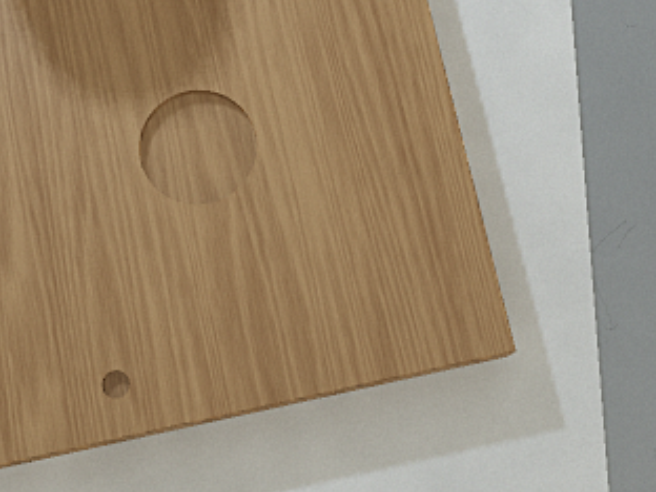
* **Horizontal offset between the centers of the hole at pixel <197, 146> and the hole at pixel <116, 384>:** 8.7 cm
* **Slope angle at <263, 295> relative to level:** 0 deg
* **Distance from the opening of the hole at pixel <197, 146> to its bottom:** 0.4 cm
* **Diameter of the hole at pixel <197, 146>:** 4.2 cm
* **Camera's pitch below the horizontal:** 81 deg
